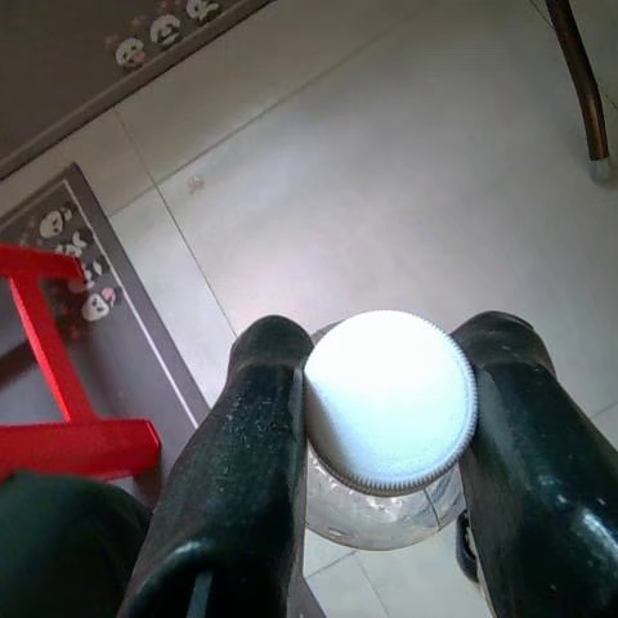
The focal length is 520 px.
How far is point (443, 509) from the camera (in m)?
0.110
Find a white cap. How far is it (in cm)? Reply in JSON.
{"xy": [389, 380], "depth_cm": 7.9}
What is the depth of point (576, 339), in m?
0.635
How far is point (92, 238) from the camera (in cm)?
79.4
